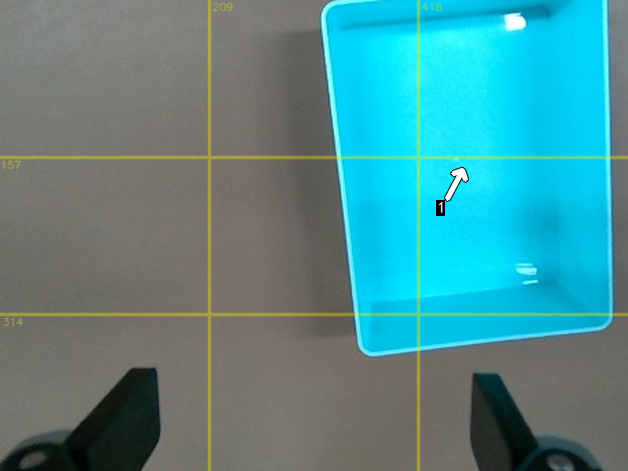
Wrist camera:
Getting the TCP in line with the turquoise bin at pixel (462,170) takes 13cm right and 3cm up.
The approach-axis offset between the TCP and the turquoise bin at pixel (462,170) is 41cm.
